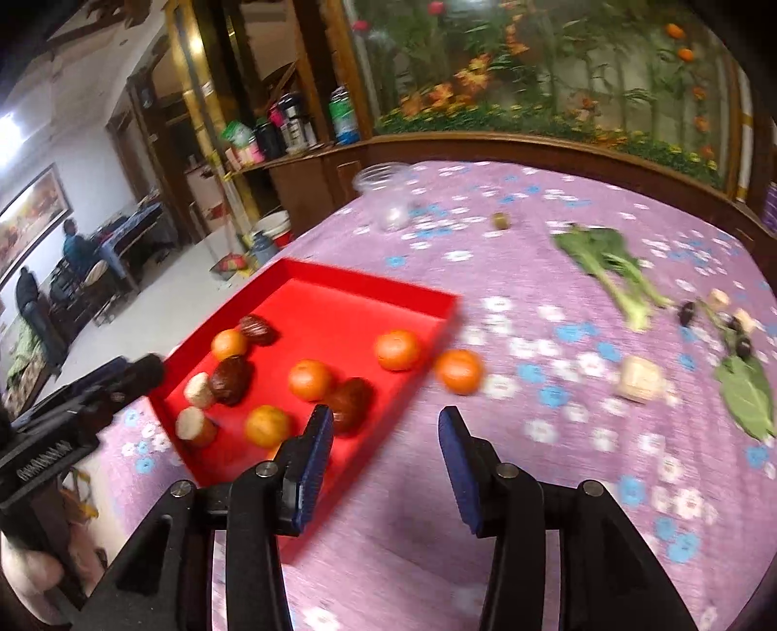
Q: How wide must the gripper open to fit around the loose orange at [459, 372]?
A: about 1.3 in
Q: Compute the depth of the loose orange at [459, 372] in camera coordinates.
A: about 7.7 in
